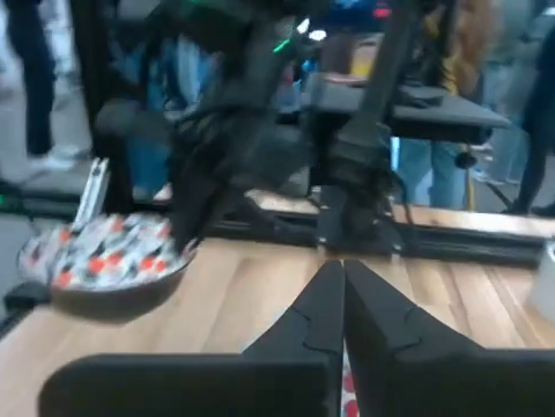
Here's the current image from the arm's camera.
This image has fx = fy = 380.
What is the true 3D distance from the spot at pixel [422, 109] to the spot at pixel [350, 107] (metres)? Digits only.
0.172
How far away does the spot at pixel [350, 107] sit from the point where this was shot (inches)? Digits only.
31.4
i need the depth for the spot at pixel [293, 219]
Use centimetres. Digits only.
59.6
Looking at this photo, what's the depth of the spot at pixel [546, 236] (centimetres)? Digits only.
57.8
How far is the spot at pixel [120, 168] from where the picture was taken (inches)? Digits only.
21.9
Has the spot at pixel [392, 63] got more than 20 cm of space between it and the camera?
yep
